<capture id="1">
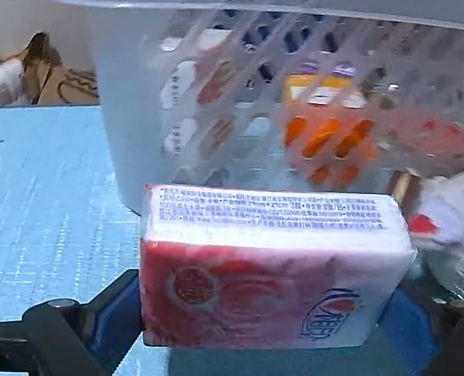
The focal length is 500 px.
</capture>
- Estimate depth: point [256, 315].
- Roughly 12.9cm from the viewpoint.
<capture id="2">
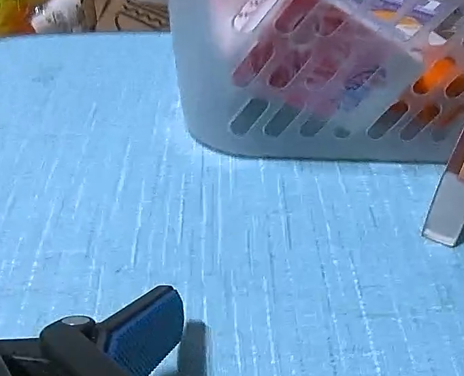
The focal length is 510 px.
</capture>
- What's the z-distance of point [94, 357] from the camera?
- Roughly 8.9cm from the viewpoint.
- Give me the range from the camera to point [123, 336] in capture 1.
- Looks like 12.0cm.
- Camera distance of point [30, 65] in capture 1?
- 95.1cm or so.
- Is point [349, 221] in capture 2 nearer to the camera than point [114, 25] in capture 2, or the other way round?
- It looks like point [349, 221] in capture 2 is nearer.
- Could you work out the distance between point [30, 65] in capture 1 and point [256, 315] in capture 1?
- ~96.8cm
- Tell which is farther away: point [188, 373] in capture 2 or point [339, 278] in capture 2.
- The more distant is point [339, 278] in capture 2.
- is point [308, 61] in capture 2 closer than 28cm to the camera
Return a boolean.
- True
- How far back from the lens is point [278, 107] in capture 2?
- 22.1cm, roughly.
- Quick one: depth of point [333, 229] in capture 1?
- Depth: 12.4cm.
